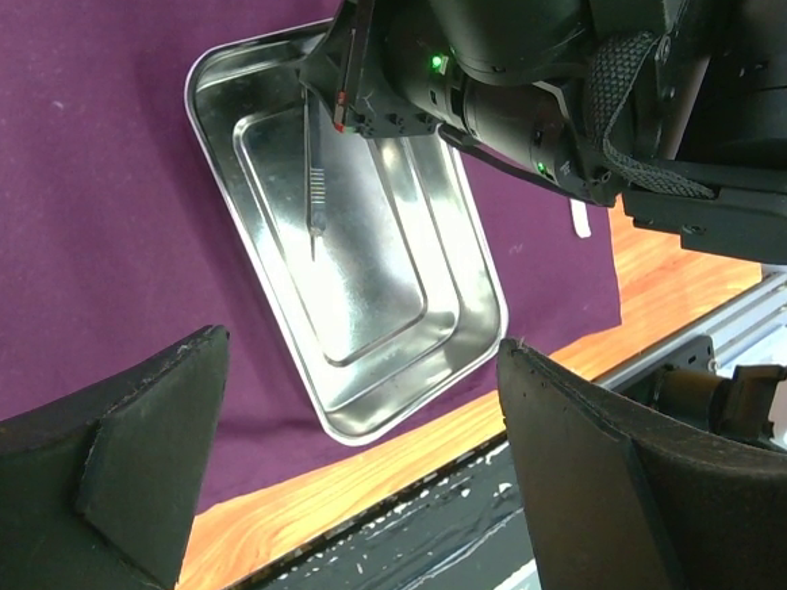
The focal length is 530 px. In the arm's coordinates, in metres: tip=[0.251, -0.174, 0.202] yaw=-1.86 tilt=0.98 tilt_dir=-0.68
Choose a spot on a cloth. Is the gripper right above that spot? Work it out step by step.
Cloth: pixel (81, 245)
Going straight down, the gripper lands at: (206, 305)
Offset right in the picture ≈ -0.067 m
Offset up in the picture ≈ 0.031 m
Picture right, in the arm's axes = (cos(yaw), sin(yaw)) = (cos(-1.86), sin(-1.86)) = (-0.285, -0.958)
Picture up, in the arm's axes = (-sin(yaw), cos(yaw)) = (0.958, -0.285)
Move = offset right × picture right + offset up × picture up = -0.067 × (-0.285, -0.958) + 0.031 × (0.958, -0.285) = (0.049, 0.055) m
New position = tip + move = (0.251, -0.174) + (0.049, 0.055) = (0.300, -0.119) m
Length of the move = √(0.049² + 0.055²) = 0.074 m
Lined up (within 0.02 m)? 0.074 ≥ 0.02, so no
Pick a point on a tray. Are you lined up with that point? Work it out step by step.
Tray: pixel (388, 305)
Going straight down, the gripper lands at: (206, 305)
Offset right in the picture ≈ 0.129 m
Offset up in the picture ≈ 0.000 m
Picture right, in the arm's axes = (cos(yaw), sin(yaw)) = (cos(-1.86), sin(-1.86)) = (-0.285, -0.958)
Picture up, in the arm's axes = (-sin(yaw), cos(yaw)) = (0.958, -0.285)
Move = offset right × picture right + offset up × picture up = 0.129 × (-0.285, -0.958) + 0.000 × (0.958, -0.285) = (-0.037, -0.124) m
New position = tip + move = (0.251, -0.174) + (-0.037, -0.124) = (0.214, -0.298) m
Length of the move = √((-0.037)² + (-0.124)²) = 0.129 m
Lined up (within 0.02 m)? 0.129 ≥ 0.02, so no
